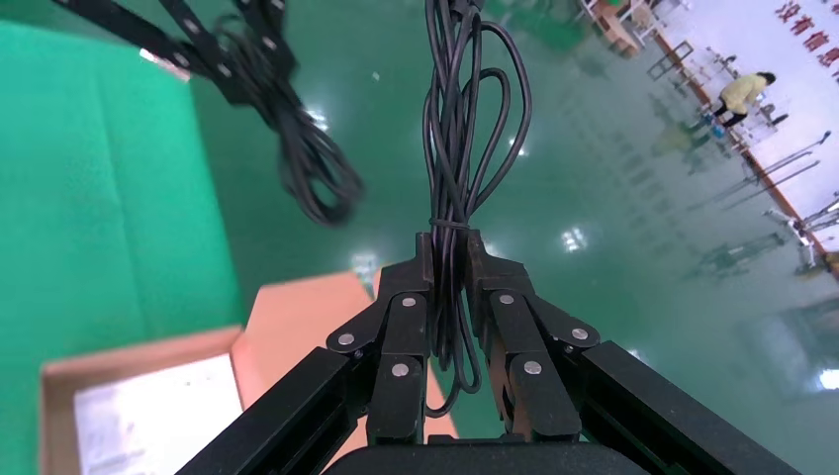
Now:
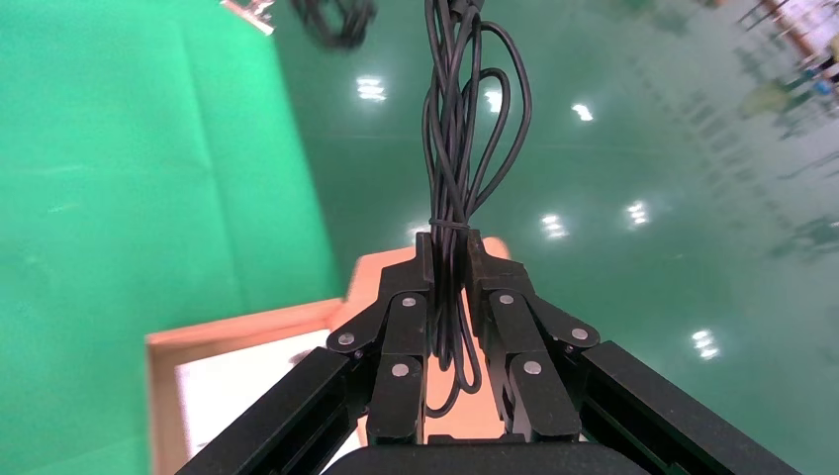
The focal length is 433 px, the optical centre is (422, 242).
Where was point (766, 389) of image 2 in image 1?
hidden
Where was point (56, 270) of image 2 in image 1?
out of view
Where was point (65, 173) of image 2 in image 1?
out of view
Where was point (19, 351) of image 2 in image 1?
out of view
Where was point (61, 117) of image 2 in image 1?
out of view
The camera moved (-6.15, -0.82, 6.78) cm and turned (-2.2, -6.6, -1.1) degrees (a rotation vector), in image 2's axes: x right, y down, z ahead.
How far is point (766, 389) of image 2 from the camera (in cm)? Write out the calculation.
In image 1: hidden, so can't triangulate
Depth by eye ≈ 79.7 cm
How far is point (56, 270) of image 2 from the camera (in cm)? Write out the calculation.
In image 1: out of view, so can't triangulate
Depth by eye ≈ 38.9 cm
